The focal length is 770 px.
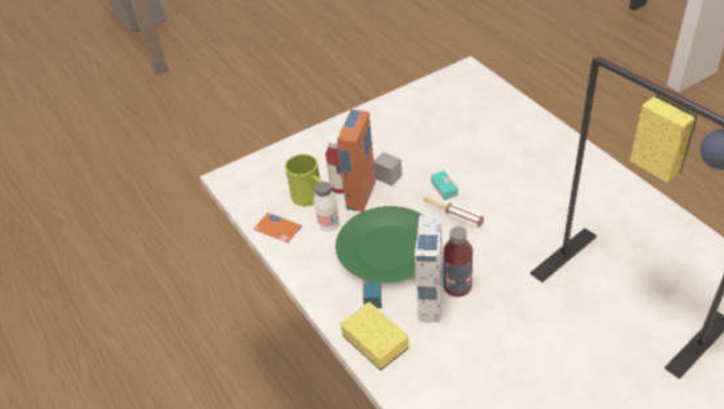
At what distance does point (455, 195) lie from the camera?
61.09 inches

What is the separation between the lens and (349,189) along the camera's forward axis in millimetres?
1509

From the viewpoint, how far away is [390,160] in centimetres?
157.9

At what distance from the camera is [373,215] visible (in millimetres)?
1517

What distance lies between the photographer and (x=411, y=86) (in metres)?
1.84

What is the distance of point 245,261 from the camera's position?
2687 mm

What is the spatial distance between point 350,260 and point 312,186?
0.618ft

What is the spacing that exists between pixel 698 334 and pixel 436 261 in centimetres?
46.7

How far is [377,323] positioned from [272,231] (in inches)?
13.35

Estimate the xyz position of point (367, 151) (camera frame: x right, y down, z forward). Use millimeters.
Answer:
(12, -104, 1508)

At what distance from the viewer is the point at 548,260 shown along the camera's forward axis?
1.40m

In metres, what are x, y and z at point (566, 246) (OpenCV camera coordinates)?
(0.375, 0.076, 1.388)

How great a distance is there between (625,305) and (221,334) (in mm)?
1484

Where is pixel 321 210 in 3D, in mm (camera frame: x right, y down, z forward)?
(-76, 12, 1473)

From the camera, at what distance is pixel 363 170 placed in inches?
59.04

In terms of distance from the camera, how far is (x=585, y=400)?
1.20 m
